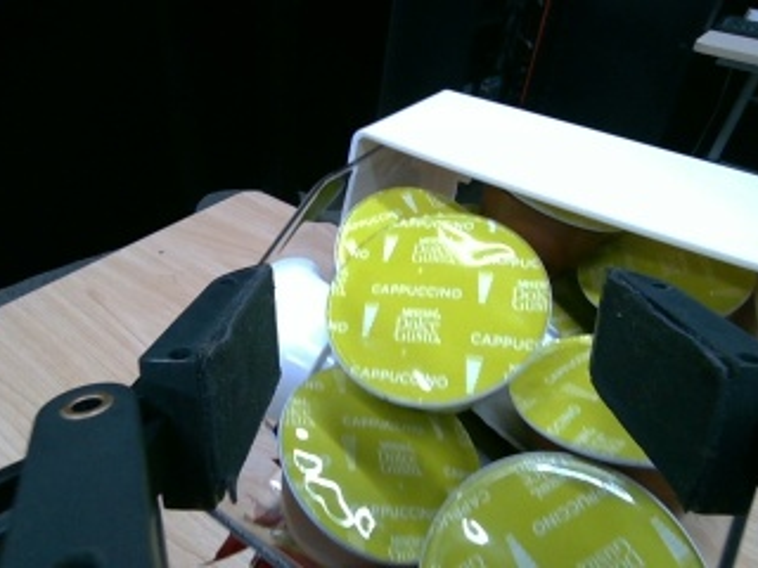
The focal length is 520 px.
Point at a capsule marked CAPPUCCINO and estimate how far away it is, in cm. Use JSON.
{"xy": [437, 292], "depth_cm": 12.2}
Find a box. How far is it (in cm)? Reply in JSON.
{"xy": [626, 178], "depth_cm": 16.1}
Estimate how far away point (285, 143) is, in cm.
149.3
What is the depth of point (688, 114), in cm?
162.9
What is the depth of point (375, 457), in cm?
11.9
